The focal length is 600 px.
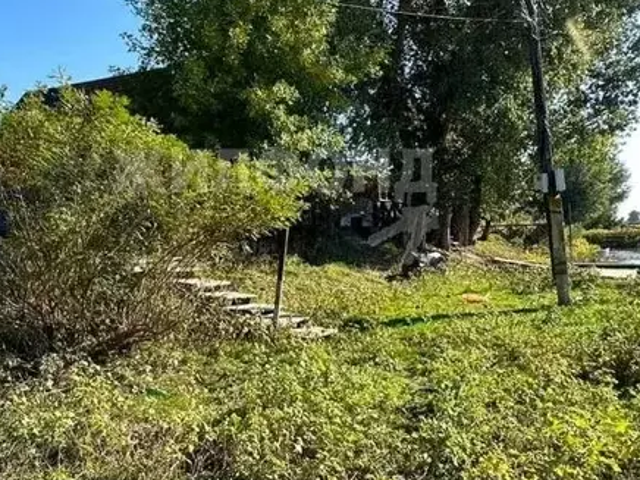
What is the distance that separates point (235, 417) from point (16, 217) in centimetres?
255

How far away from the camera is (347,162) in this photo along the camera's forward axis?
12.6 m

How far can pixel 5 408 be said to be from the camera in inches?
147

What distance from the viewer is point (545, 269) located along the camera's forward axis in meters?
14.5

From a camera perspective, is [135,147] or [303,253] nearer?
[135,147]

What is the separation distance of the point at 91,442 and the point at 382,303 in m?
6.36

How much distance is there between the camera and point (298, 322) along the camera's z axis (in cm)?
738

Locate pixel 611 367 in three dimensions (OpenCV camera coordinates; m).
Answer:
(2.47, 1.08, 5.44)

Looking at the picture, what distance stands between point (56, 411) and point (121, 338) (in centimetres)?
189

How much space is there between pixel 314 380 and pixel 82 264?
2145 mm

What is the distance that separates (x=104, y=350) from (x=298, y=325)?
255 centimetres

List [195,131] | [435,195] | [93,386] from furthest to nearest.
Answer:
[435,195], [195,131], [93,386]

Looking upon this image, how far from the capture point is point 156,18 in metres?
10.6

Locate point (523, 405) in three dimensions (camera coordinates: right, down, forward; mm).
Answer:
(1328, 1092, 4177)

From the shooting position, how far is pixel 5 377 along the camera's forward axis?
446 centimetres

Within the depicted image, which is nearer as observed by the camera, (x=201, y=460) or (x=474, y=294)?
(x=201, y=460)

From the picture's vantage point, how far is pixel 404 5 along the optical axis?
45.8ft

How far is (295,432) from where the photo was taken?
3567mm

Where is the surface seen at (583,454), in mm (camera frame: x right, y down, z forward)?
(1257, 1028, 3078)

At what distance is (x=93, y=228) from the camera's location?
475 centimetres

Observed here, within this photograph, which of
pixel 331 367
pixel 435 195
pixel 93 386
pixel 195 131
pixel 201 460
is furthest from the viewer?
pixel 435 195

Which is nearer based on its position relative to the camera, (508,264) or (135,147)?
(135,147)

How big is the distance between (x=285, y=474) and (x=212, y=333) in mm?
3468
